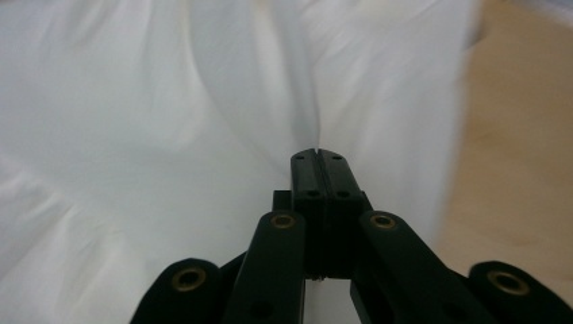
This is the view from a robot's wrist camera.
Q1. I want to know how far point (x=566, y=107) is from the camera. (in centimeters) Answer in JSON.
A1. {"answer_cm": 20.7}

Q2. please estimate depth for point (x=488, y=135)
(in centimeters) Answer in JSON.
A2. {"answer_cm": 19.7}

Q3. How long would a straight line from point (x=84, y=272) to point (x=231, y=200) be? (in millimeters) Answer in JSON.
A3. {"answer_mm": 86}

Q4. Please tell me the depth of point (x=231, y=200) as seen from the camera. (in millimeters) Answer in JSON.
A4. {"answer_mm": 173}

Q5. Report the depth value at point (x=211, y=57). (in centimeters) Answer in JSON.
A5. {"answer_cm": 22.5}

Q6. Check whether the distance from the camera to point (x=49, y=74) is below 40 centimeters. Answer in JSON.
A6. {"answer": true}

